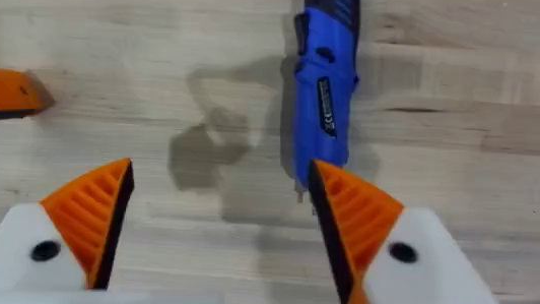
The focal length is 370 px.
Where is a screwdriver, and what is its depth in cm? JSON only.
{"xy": [325, 72], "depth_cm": 30.5}
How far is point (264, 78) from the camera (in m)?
0.347
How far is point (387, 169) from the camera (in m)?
0.359
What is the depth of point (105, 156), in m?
0.361
